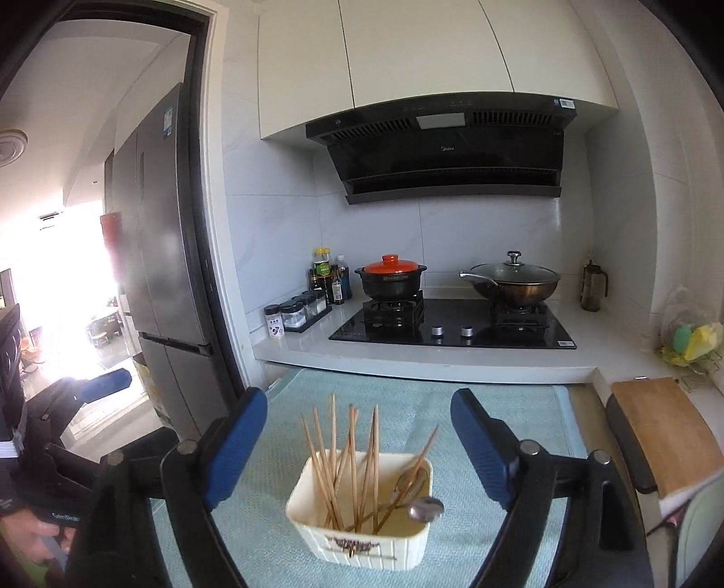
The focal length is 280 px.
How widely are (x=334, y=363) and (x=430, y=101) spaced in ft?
2.74

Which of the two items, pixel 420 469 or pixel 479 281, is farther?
pixel 479 281

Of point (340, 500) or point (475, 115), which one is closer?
point (340, 500)

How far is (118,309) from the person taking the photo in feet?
6.80

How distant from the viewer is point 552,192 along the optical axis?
0.80m

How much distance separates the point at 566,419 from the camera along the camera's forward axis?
0.45 metres

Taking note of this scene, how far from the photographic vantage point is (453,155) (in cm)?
84.0

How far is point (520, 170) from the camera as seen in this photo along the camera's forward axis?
31.08 inches

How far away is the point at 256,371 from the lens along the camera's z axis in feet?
2.99

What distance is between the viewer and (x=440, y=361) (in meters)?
0.68

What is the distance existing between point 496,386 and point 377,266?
21.65 inches

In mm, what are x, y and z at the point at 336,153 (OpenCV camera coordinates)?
(-80, -618, 946)

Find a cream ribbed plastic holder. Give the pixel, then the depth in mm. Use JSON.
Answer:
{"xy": [362, 538], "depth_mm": 218}

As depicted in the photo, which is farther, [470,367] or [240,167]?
[240,167]

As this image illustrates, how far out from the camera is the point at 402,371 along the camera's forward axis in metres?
0.70

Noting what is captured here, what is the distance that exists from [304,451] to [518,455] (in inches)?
20.29

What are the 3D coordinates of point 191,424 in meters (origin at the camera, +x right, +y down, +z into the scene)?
(-0.951, 0.634, 1.291)

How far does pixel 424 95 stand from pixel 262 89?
0.63m

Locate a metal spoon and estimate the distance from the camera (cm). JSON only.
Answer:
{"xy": [425, 507], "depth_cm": 24.3}

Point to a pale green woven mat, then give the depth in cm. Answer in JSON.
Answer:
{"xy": [497, 407], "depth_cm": 54.4}
